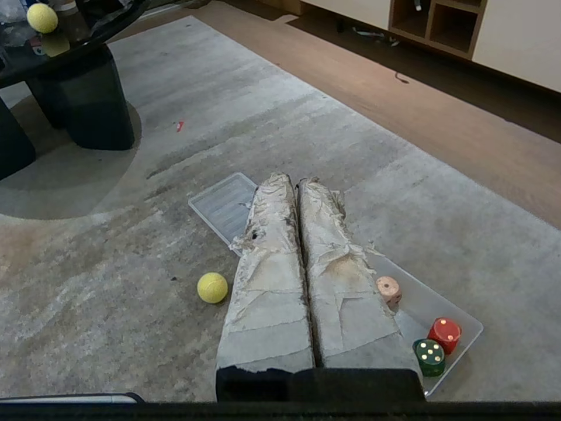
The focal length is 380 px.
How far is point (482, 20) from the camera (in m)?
1.135
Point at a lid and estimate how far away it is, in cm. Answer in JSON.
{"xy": [225, 204], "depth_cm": 104.7}
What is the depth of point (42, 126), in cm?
147.1
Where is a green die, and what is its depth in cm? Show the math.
Location: (429, 356)
Opposite edges: (424, 339), (438, 376)
Span in the image = √((438 − 424)² + (376 − 339)²) = 40 px
Physical span ≈ 6.5 cm
Depth = focal length × physical span / span in the image = 380 × 6.5 / 40 = 61.8 cm
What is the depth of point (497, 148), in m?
1.086
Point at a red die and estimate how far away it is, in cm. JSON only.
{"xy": [443, 334], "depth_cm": 67.5}
